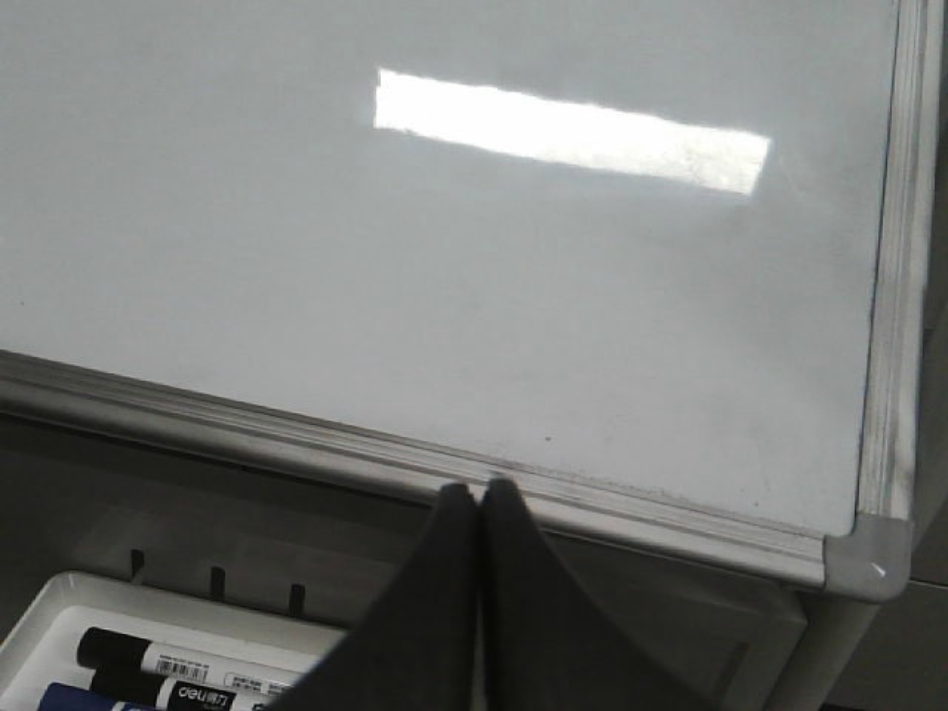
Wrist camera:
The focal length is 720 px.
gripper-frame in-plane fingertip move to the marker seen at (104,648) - left: 7.1 in, down: 7.7 in
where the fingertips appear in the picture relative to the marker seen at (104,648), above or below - above
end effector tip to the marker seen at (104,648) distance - 12.7 in
